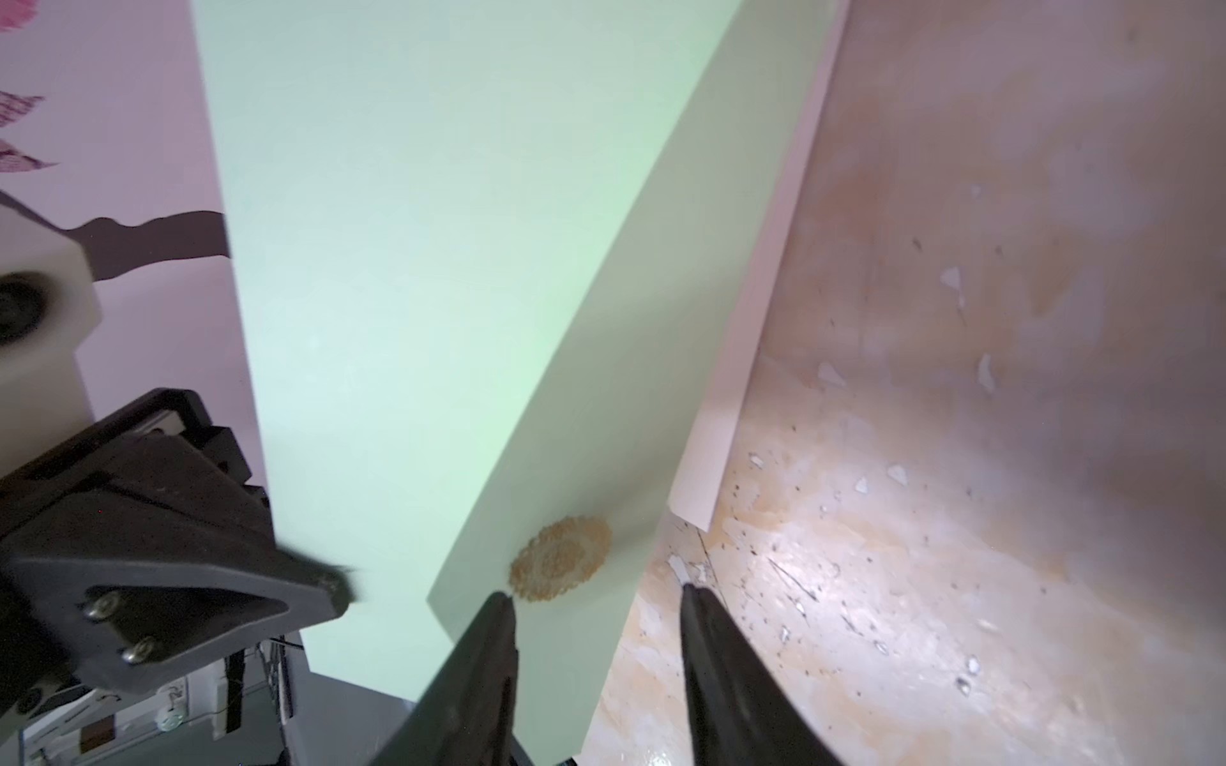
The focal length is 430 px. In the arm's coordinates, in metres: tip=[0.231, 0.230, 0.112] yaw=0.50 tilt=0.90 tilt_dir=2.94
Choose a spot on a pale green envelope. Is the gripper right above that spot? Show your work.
Pale green envelope: at (500, 173)
Where the gripper would land: (782, 520)
Offset right in the picture ≈ 0.008 m (as if seen from straight overhead; perspective puts the point's pixel left of the landing spot)
Offset up in the picture ≈ 0.079 m
Picture right, in the arm's axes = (cos(yaw), sin(yaw)) = (cos(0.50), sin(0.50)) = (0.878, 0.479)
Picture up, in the arm's axes = (-sin(yaw), cos(yaw)) = (-0.479, 0.878)
Move = offset right × picture right + offset up × picture up = 0.008 × (0.878, 0.479) + 0.079 × (-0.479, 0.878) = (-0.031, 0.073) m
New position = tip + move = (0.231, 0.230) + (-0.031, 0.073) = (0.200, 0.303) m
Length of the move = √((-0.031)² + 0.073²) = 0.079 m
Lined up (within 0.02 m)? 0.079 ≥ 0.02, so no
